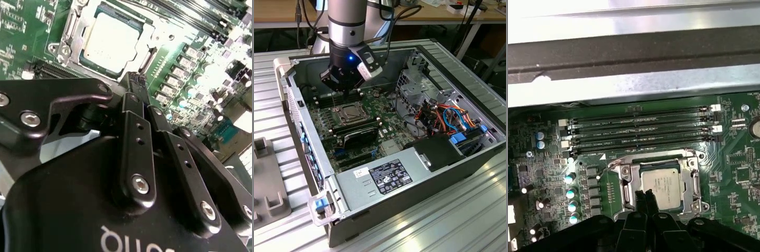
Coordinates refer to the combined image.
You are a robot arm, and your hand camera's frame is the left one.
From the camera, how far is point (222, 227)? Around 0.082 m.
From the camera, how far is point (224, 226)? Around 0.083 m.
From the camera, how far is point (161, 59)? Around 0.198 m.
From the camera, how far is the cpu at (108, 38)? Around 0.179 m.
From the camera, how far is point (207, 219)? Around 0.071 m.
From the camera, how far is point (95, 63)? Around 0.192 m.
